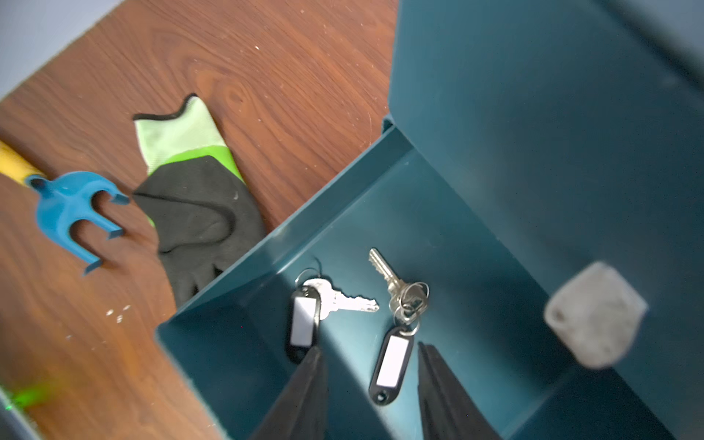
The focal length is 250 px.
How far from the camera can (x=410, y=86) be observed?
3.49 inches

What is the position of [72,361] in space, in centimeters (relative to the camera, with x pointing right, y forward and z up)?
(-26.6, 22.8, -12.2)

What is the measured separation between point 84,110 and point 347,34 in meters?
0.327

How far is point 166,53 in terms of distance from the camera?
1.013 feet

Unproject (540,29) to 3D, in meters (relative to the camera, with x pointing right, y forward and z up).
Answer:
(0.036, 0.049, 0.036)

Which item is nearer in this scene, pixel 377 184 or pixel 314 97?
pixel 377 184

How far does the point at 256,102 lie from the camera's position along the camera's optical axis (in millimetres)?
301

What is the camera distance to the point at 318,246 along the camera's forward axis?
0.633ft

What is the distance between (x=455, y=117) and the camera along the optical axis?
82 mm

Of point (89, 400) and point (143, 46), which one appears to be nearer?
point (89, 400)

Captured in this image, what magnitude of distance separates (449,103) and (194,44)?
1.246 ft

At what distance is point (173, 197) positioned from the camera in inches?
10.14

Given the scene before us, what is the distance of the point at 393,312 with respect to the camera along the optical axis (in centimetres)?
18.2

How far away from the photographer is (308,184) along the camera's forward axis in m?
0.281

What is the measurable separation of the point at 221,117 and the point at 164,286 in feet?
0.605

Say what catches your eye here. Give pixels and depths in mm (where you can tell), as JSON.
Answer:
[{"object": "open drawer", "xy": [336, 205]}, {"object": "glove", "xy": [198, 213], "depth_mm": 252}, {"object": "black-tagged key", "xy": [392, 362], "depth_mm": 172}, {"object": "blue rake", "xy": [73, 205], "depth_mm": 246}]

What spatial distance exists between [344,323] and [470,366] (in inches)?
3.64

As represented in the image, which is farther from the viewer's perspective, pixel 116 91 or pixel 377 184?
pixel 116 91
